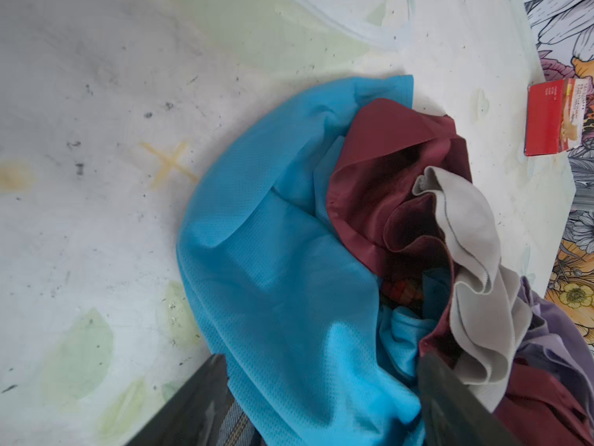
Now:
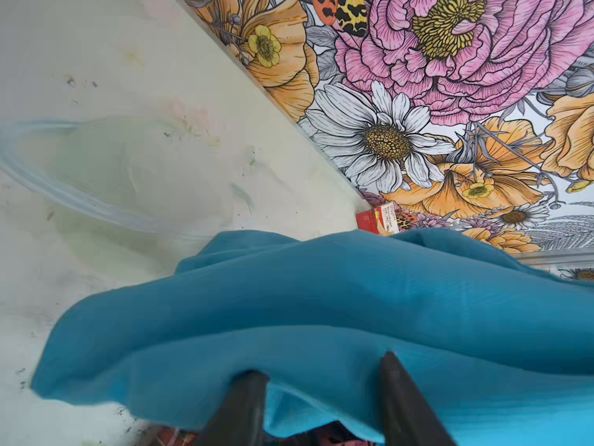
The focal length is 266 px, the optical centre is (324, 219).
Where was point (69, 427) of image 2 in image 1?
[153, 254]
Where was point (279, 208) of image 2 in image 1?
[444, 28]
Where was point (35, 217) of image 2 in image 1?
out of view
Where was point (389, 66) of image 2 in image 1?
out of view
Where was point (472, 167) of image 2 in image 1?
out of view
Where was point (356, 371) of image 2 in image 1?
moved
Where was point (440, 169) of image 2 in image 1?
out of view
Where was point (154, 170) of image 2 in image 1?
out of view
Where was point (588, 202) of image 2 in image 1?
out of view
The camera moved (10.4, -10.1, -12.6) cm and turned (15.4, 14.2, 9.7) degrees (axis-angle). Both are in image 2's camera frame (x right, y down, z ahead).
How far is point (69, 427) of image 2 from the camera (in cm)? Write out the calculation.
Same point in image 1: (153, 254)
Lens distortion: small, but non-square pixels can throw off triangulation
Estimated depth ≈ 24.0 cm
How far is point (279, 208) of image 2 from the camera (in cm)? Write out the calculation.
Same point in image 1: (444, 28)
Lens distortion: small, but non-square pixels can throw off triangulation
Estimated depth ≈ 47.3 cm
